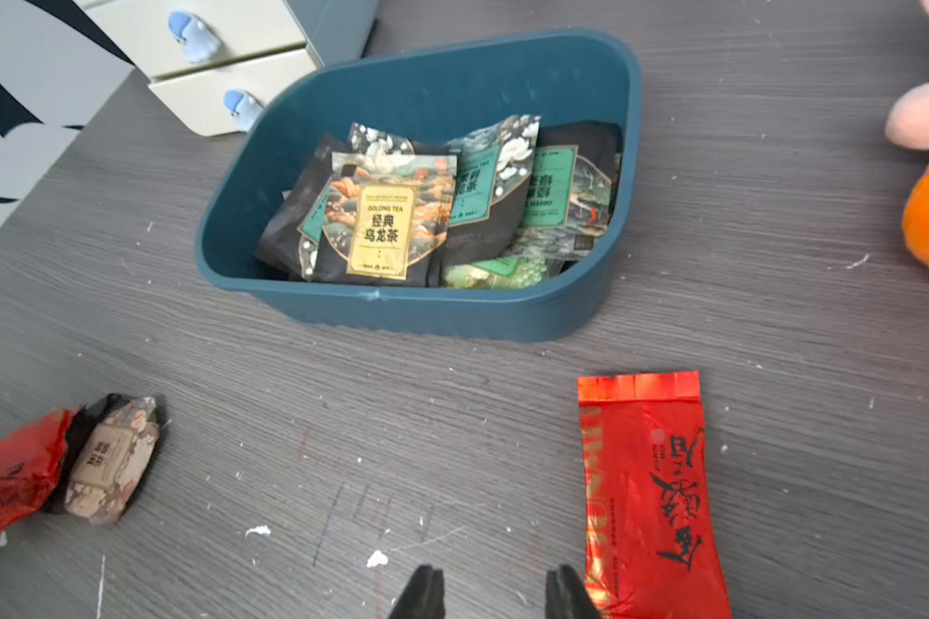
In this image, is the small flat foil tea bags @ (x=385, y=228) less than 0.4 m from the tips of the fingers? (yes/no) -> Yes
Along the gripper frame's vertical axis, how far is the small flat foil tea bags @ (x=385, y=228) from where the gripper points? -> Up: 0.038 m
